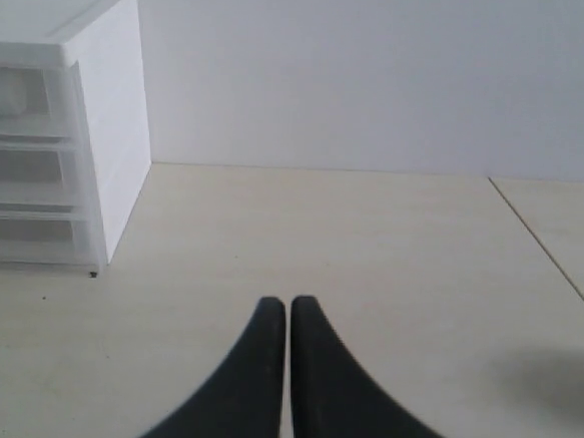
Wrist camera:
In this photo, of pixel 200,350 and pixel 209,36, the more distant one is pixel 209,36.
In camera coordinates, pixel 138,243 has a depth of 56.4 cm.
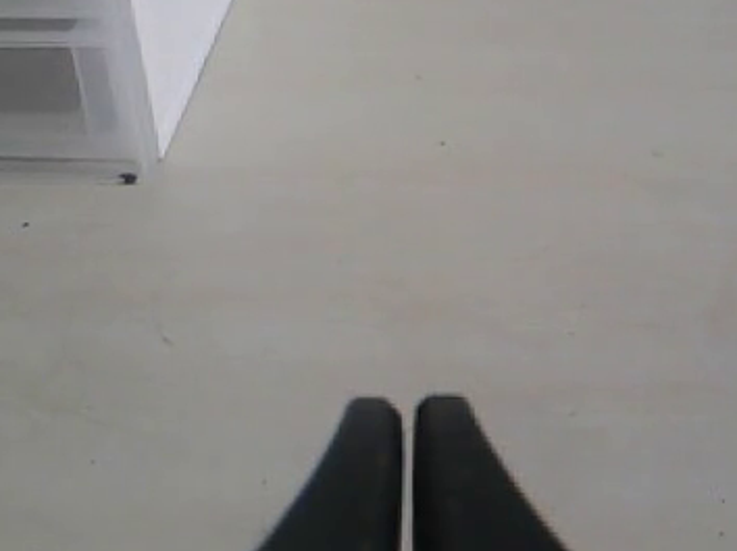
In this photo, of pixel 94,80 and pixel 611,362, the more distant one is pixel 94,80.
In camera coordinates, pixel 80,246 has a depth of 44.6 cm.
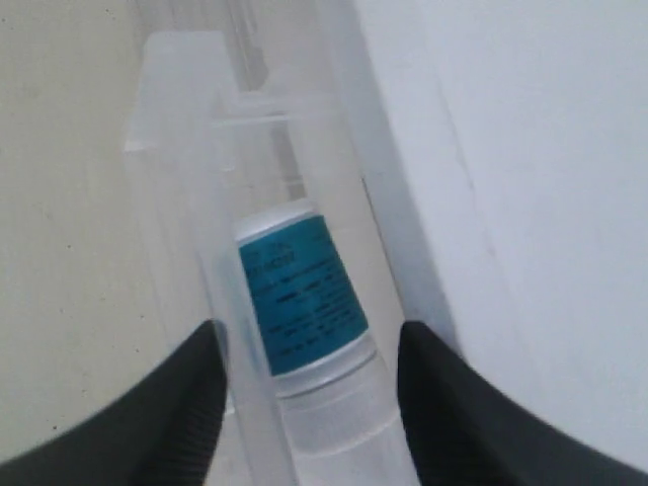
In this photo, of pixel 614,178 and pixel 82,39, the more distant one is pixel 82,39.
In camera coordinates, pixel 556,174 has a depth of 14.5 cm.
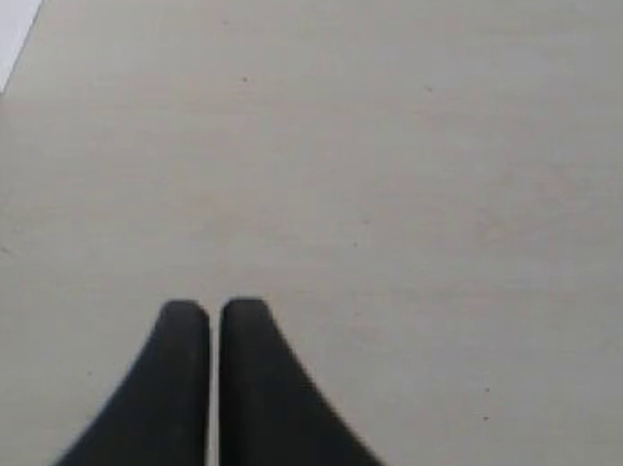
In this photo, of pixel 598,121 and pixel 11,394, the more distant one is pixel 598,121.
In camera coordinates, pixel 390,286 has a depth of 37.7 cm.
